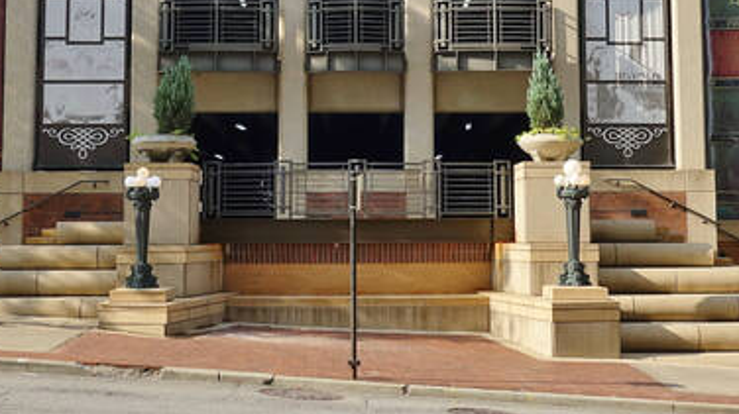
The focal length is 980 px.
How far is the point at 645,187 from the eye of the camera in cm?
2292

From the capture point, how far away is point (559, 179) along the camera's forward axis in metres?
16.8

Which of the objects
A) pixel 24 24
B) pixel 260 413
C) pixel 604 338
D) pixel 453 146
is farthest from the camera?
pixel 453 146

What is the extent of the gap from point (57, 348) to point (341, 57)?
38.1 ft

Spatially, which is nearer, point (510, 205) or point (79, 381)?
point (79, 381)

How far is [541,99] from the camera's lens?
18740 mm

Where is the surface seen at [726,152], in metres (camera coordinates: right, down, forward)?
(8.61, -1.34, 23.80)

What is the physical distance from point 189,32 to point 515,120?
10018 millimetres

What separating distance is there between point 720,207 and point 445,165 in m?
7.30

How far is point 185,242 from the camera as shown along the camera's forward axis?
18.5m

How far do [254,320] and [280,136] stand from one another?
6086 millimetres

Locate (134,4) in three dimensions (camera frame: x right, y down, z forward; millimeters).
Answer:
(-5710, -4925, 23608)

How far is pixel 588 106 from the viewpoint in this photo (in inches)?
943

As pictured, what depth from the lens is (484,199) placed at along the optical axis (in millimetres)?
21795

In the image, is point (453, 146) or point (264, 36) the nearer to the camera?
point (264, 36)

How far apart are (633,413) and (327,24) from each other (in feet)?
54.9

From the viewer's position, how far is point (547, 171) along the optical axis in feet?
60.3

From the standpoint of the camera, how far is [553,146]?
18414mm

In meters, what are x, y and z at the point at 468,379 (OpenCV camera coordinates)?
(1.38, 2.38, 13.87)

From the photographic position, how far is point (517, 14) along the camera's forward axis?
27.8 meters

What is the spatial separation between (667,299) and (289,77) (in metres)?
10.7

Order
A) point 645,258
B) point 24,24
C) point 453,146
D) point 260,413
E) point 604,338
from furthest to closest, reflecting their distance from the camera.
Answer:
point 453,146, point 24,24, point 645,258, point 604,338, point 260,413

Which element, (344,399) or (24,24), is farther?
(24,24)
